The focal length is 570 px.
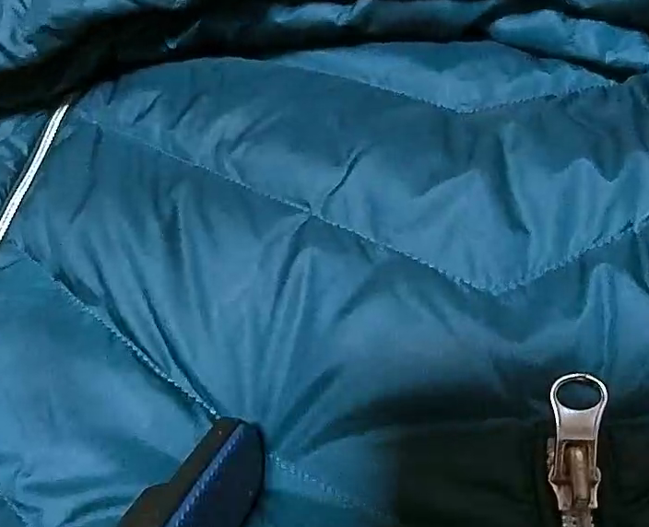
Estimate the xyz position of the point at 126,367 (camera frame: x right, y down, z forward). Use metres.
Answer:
(-0.043, 0.021, 0.116)

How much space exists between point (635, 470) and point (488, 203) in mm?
62

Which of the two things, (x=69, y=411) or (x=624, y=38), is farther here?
(x=624, y=38)

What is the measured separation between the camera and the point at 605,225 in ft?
0.349

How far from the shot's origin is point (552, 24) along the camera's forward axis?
143 millimetres

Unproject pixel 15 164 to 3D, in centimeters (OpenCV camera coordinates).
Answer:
(-11.7, -3.5, 18.7)

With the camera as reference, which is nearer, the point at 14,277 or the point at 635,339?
the point at 635,339

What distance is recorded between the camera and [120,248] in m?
0.135

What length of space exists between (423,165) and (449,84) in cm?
3.7

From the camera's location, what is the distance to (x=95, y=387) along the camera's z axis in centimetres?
11.4

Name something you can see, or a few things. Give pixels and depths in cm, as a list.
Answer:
- jacket [442, 183]: 12.0 cm

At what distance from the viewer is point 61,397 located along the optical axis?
0.115 meters

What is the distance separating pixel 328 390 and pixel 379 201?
0.138 feet

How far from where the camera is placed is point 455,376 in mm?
100

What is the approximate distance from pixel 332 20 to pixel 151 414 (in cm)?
11.8

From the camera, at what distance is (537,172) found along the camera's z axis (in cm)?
11.7

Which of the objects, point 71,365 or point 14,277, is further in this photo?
point 14,277

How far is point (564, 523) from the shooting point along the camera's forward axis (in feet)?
0.266
